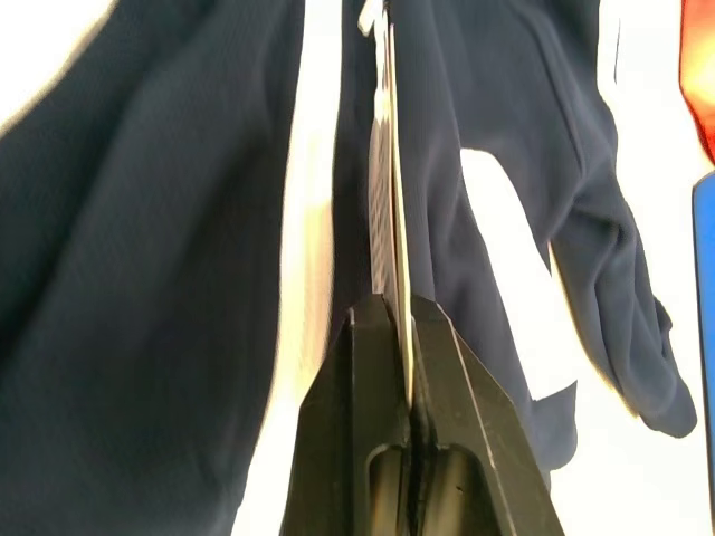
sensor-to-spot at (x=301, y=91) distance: 0.13 m
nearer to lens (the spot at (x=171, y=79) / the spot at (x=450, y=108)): the spot at (x=171, y=79)
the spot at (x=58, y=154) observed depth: 0.09 m
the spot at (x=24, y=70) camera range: 0.09 m
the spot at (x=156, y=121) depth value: 0.10 m
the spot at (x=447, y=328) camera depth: 0.07 m
